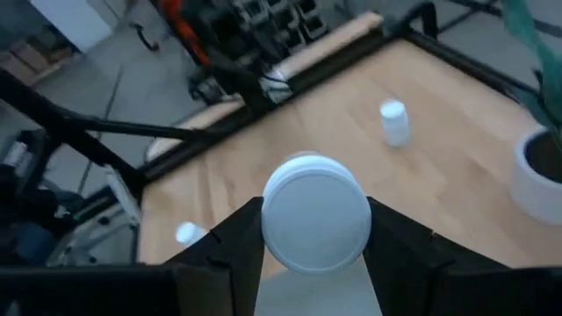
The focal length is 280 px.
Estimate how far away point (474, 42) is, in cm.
177.8
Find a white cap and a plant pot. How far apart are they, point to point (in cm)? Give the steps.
White cap: at (314, 209), depth ≈ 8.8 cm
Plant pot: at (536, 183), depth ≈ 29.4 cm
Gap across the image ≈ 25.6 cm
Depth gap = 29.4 − 8.8 = 20.6 cm
Distance = √(gap across the image² + depth gap²) = √(25.6² + 20.6²) = 32.9 cm
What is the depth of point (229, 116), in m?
0.725
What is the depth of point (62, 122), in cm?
56.7
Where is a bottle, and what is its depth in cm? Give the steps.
Position in the image: (392, 109)
Opposite edges: (391, 99), (398, 146)
Span in the image = √((398 − 391)² + (146 − 99)²) = 48 px
Real span ≈ 7.9 cm
Distance = focal length × real span / span in the image = 280 × 7.9 / 48 = 46.1 cm
